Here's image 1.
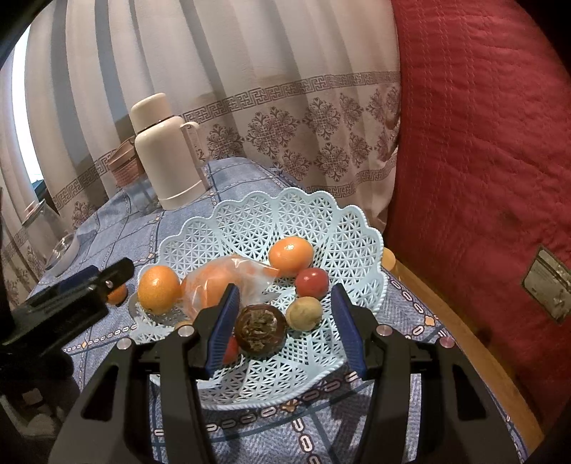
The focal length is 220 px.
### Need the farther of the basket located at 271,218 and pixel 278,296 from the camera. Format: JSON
{"value": "basket located at 271,218"}

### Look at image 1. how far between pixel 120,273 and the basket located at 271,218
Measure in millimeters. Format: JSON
{"value_mm": 168}

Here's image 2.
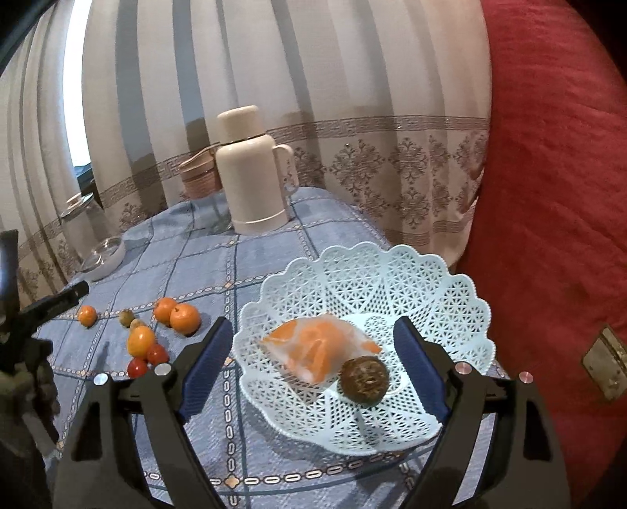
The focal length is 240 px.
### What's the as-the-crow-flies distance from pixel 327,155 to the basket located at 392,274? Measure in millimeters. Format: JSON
{"value_mm": 486}

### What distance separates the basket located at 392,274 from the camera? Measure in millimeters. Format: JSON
{"value_mm": 261}

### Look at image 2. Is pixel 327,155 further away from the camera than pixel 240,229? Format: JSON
{"value": true}

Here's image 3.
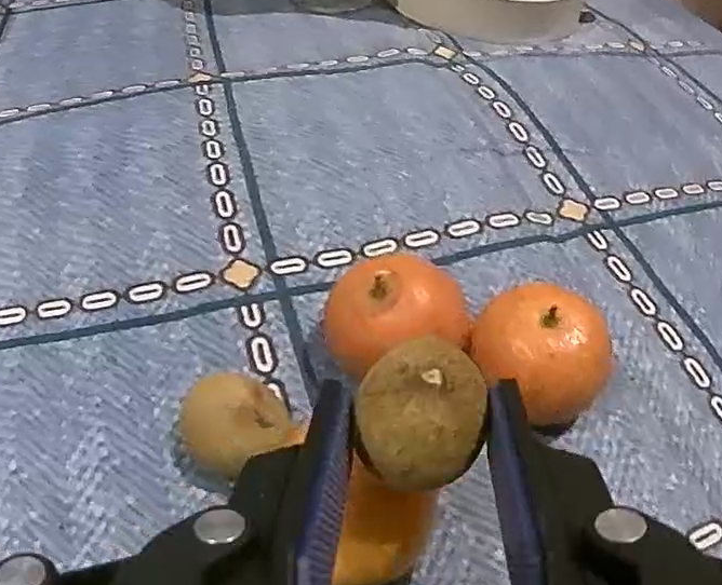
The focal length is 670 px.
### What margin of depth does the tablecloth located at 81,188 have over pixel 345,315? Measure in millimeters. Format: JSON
{"value_mm": 61}

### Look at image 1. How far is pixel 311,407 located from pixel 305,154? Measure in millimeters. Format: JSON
{"value_mm": 757}

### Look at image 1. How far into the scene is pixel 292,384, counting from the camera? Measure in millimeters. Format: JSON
{"value_mm": 101}

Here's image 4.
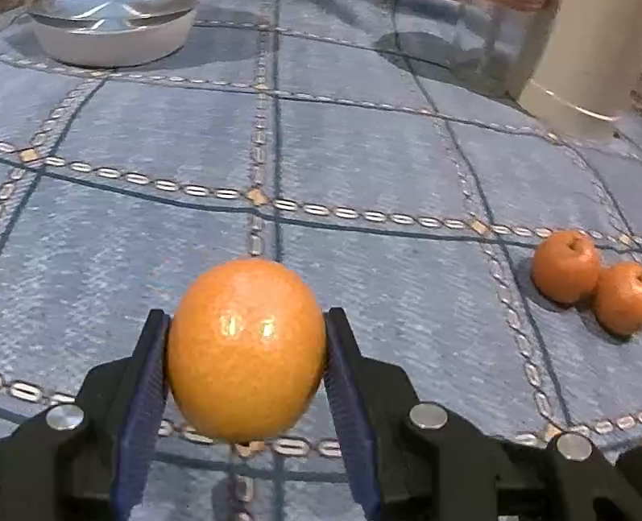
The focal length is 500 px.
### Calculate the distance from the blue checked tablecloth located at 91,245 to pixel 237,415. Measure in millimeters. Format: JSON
{"value_mm": 140}

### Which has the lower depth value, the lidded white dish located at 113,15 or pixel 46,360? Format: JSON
{"value": "pixel 46,360"}

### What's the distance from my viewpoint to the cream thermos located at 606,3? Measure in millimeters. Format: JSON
{"value_mm": 337}

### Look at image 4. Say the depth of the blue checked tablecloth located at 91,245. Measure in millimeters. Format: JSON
{"value_mm": 204}

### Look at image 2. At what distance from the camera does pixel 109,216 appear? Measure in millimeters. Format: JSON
{"value_mm": 513}

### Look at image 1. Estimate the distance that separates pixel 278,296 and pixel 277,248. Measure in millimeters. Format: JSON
{"value_mm": 44}

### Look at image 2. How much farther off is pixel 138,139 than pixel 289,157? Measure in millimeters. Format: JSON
{"value_mm": 76}

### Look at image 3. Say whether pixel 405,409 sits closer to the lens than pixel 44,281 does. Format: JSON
{"value": true}

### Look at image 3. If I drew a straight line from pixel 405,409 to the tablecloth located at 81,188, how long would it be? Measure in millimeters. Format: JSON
{"value_mm": 179}

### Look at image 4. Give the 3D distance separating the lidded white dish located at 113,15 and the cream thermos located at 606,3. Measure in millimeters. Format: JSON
{"value_mm": 423}

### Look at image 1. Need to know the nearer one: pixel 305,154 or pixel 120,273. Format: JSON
{"value": "pixel 120,273"}

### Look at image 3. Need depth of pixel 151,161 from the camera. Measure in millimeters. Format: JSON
{"value_mm": 249}

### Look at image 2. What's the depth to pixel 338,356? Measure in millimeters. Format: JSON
{"value_mm": 175}

